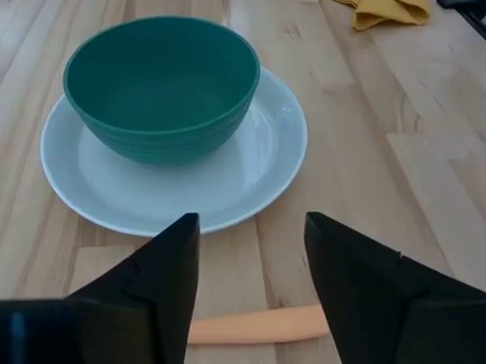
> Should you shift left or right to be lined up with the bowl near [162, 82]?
left
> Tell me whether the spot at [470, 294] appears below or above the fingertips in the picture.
below
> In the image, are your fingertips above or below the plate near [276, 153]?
below
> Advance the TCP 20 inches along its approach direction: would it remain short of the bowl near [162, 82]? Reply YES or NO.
NO
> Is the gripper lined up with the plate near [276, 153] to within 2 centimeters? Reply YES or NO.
NO
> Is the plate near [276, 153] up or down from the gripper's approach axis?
down
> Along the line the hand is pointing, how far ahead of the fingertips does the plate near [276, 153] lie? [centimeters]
20
